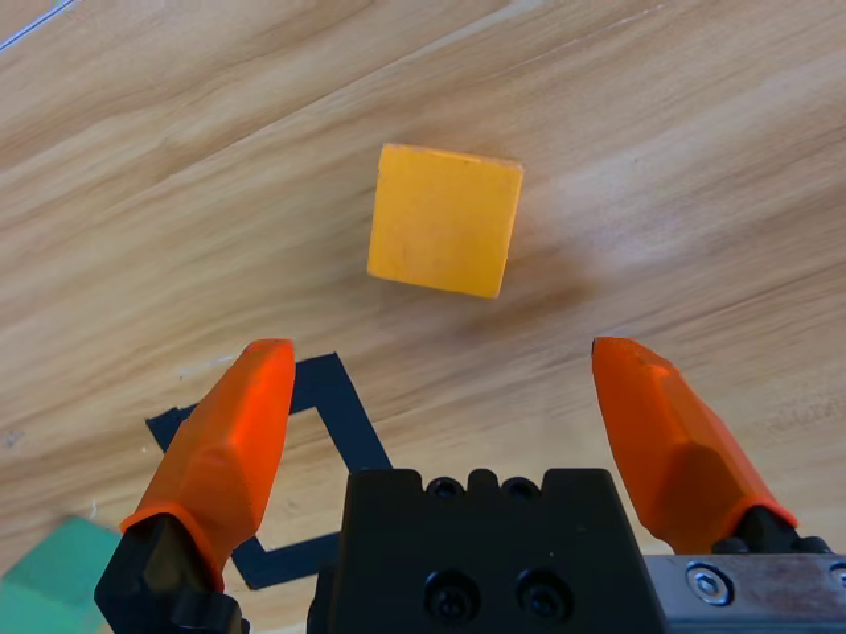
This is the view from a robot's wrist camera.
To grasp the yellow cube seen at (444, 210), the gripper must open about 40mm.
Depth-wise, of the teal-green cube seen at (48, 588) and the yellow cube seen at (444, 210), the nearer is the yellow cube.
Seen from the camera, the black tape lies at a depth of 217mm.
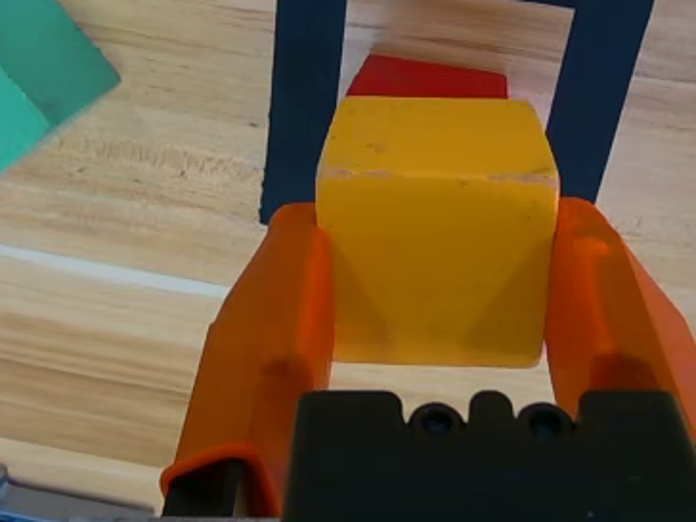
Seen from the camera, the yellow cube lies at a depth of 125mm.
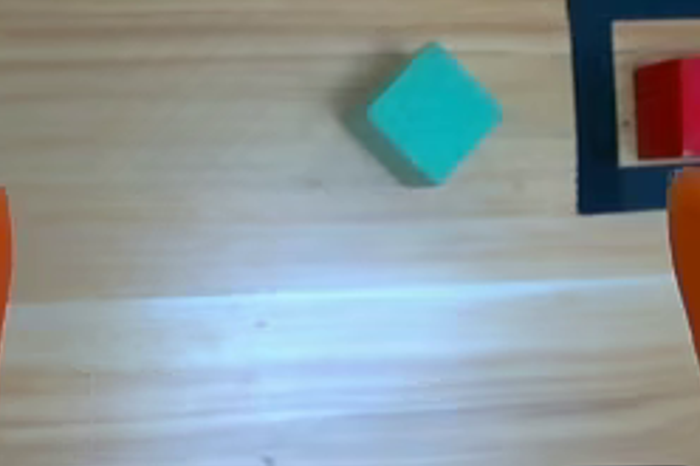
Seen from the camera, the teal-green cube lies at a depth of 421mm.
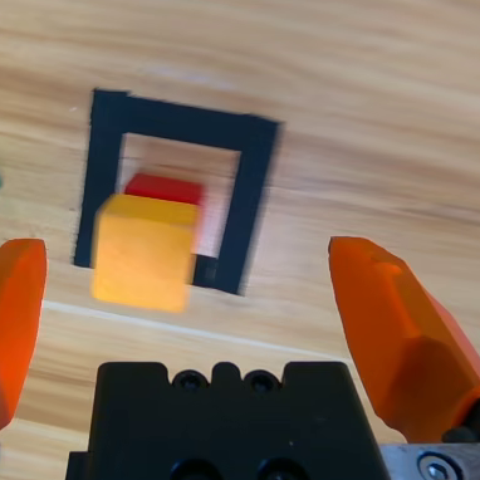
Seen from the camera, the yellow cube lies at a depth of 204mm.
